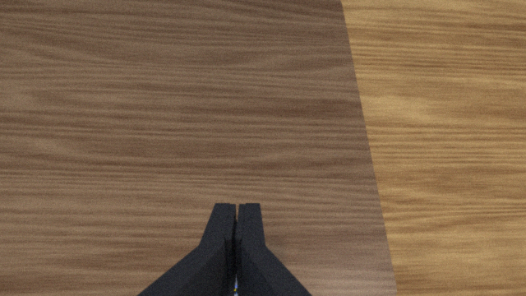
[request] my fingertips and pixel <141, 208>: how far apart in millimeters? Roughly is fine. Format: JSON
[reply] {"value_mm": 138}
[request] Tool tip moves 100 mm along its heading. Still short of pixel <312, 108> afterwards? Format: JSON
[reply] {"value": true}
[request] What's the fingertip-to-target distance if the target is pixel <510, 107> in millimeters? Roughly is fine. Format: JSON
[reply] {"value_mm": 307}
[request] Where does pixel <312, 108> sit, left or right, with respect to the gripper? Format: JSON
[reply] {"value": "right"}
